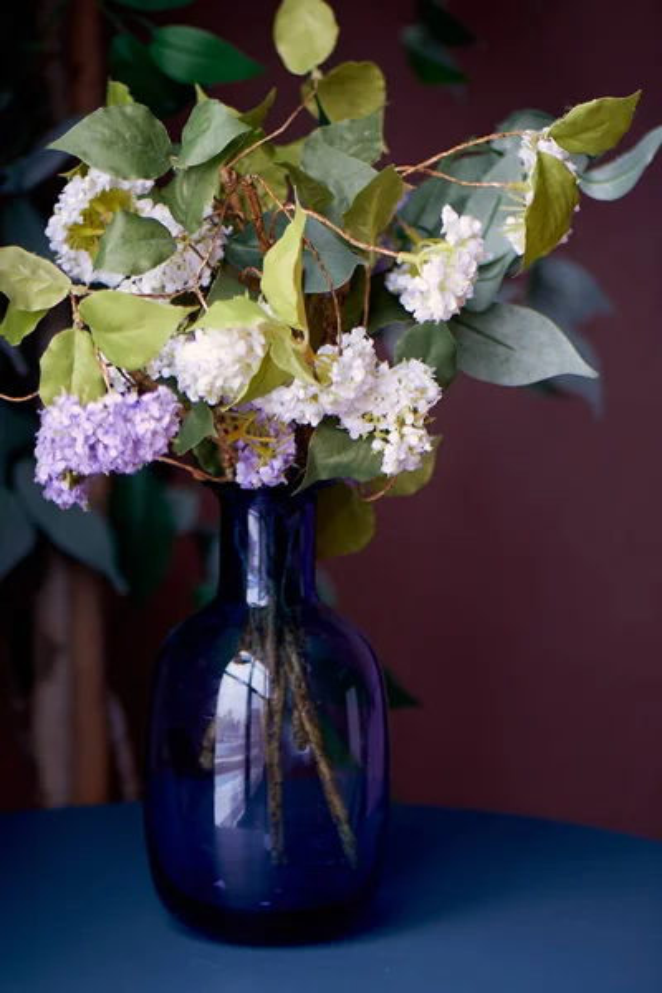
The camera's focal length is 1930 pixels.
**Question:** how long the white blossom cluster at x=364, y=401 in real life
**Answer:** 8.5 cm

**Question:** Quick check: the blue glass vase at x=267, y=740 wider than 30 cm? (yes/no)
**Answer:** no

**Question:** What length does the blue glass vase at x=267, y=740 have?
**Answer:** 24.7 cm

